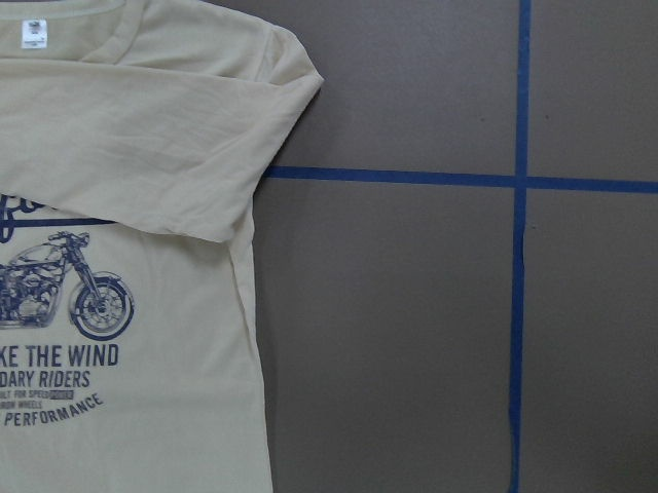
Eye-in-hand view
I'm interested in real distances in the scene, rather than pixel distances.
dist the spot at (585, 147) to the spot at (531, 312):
0.147 metres
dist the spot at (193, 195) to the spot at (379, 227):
0.151 metres
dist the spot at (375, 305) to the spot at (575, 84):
0.253 metres
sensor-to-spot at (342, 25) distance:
0.404 metres
